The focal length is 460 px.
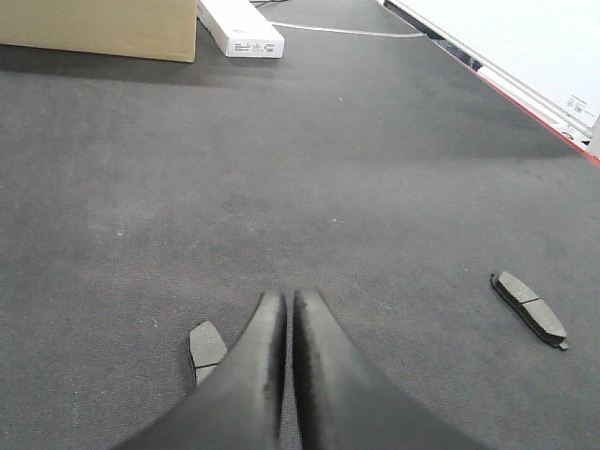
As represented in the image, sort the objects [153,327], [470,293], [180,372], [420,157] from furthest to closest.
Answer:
[420,157] → [470,293] → [153,327] → [180,372]

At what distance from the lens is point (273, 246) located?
1.875ft

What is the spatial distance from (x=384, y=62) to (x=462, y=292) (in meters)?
0.80

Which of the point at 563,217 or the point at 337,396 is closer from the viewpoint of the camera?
the point at 337,396

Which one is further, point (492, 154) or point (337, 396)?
point (492, 154)

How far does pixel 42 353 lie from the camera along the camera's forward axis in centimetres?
40.9

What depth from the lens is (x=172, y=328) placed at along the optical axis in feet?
1.49

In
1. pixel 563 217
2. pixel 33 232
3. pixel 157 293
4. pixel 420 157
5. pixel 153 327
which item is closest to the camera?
pixel 153 327

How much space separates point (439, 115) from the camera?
986mm

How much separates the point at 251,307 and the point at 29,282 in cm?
22.2

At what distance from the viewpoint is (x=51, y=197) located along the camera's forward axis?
57.4 centimetres

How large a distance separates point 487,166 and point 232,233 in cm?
51.1

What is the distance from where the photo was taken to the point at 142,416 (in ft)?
1.25

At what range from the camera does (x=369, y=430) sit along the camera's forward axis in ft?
0.22

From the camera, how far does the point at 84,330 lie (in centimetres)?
43.5

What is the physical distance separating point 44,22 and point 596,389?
1.02 m

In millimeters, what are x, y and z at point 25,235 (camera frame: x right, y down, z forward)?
(-290, 33, 517)

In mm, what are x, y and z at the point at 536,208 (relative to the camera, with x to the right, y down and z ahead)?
(396, 4, 747)

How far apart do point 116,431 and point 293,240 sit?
292 millimetres

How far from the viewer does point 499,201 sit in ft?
2.45

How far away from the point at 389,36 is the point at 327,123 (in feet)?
2.23

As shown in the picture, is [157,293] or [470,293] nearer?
[157,293]

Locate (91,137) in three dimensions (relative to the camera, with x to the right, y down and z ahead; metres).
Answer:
(-0.294, -0.102, 0.696)
